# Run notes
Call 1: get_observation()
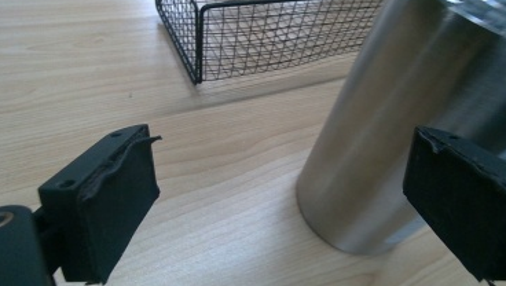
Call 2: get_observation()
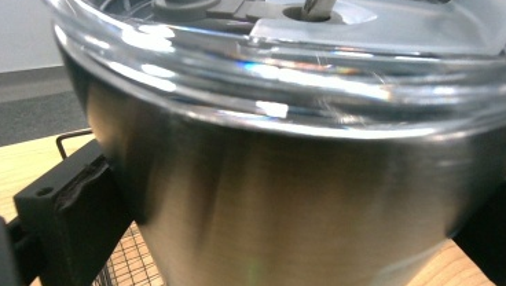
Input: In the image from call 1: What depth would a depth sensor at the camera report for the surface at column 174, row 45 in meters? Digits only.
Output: 0.320
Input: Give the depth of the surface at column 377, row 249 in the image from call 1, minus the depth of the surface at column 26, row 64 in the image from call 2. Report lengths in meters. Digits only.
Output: -1.219
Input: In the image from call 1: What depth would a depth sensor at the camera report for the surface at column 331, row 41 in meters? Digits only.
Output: 0.368
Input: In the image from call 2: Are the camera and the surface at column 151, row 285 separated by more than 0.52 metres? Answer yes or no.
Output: no
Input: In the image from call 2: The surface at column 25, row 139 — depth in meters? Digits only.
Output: 1.175
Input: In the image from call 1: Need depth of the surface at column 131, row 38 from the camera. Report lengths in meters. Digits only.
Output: 0.319
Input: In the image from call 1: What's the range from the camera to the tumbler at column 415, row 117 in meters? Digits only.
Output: 0.115
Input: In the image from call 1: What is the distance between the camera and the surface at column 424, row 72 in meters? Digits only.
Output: 0.105
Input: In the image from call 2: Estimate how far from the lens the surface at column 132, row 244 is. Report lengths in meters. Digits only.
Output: 0.305
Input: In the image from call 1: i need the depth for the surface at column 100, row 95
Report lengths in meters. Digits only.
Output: 0.263
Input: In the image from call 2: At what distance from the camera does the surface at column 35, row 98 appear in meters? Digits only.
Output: 1.369
